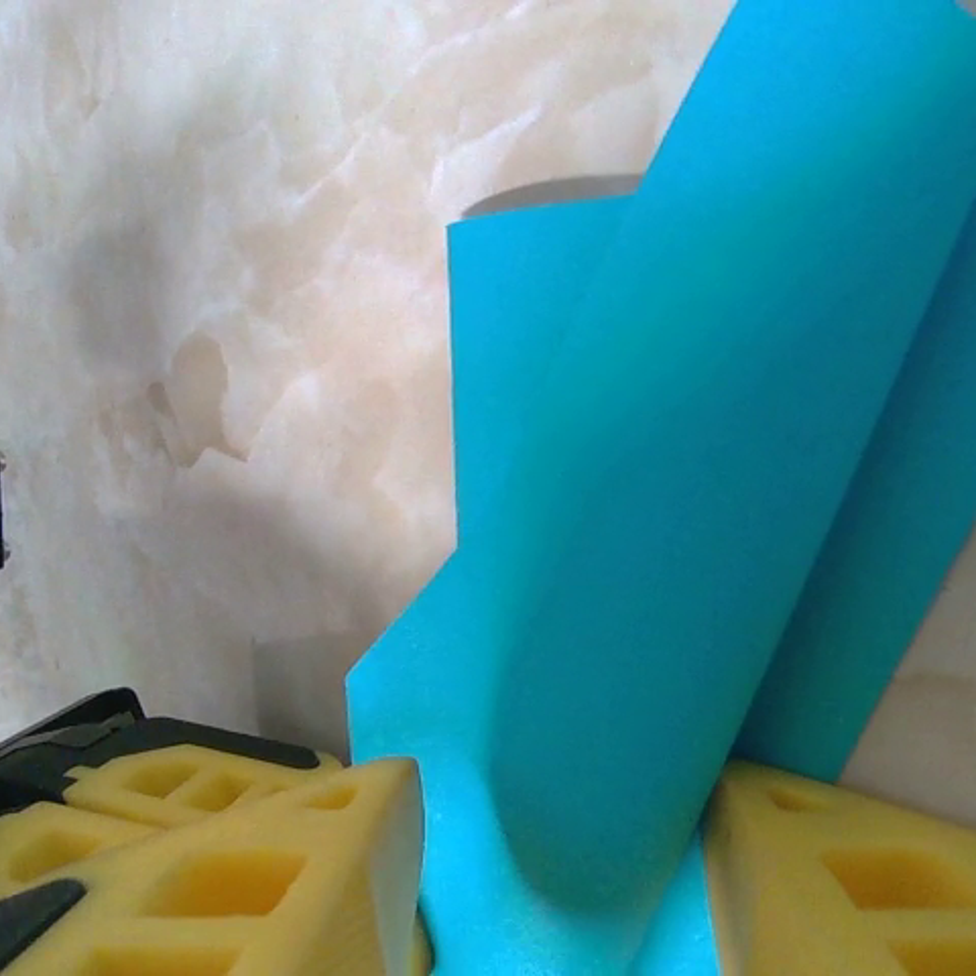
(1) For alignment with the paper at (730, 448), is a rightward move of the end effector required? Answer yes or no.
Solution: yes
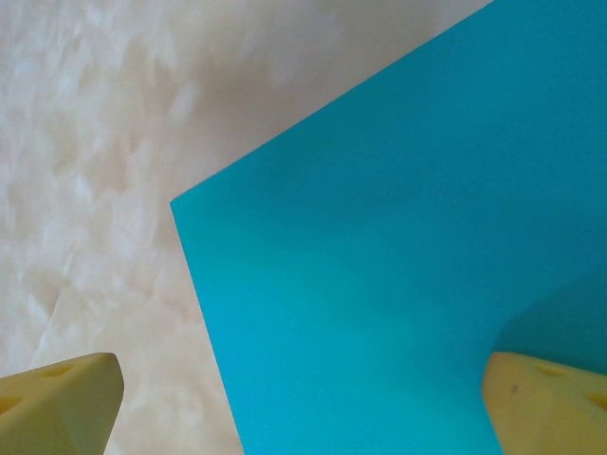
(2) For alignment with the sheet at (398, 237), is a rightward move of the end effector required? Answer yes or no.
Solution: yes
